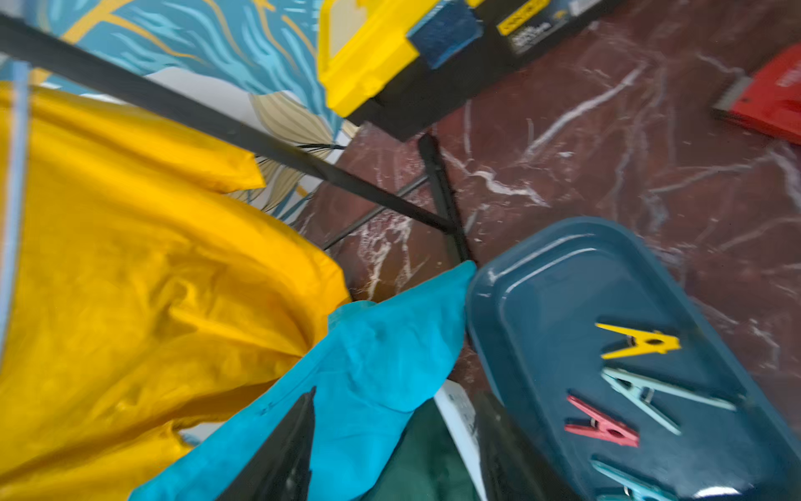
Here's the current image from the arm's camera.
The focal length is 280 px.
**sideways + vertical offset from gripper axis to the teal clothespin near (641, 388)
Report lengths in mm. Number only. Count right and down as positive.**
[213, 124]

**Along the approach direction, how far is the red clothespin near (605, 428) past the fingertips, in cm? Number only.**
9.8

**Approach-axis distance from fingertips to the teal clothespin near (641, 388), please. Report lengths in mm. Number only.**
106

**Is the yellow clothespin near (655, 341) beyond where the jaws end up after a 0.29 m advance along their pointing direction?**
No

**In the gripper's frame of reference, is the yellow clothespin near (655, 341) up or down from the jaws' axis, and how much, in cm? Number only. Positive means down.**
9.1

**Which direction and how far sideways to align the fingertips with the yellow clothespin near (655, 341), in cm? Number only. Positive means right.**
22.7

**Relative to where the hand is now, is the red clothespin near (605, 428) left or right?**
right

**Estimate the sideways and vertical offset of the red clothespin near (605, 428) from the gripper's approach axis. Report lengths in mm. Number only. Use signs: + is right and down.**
[191, 164]

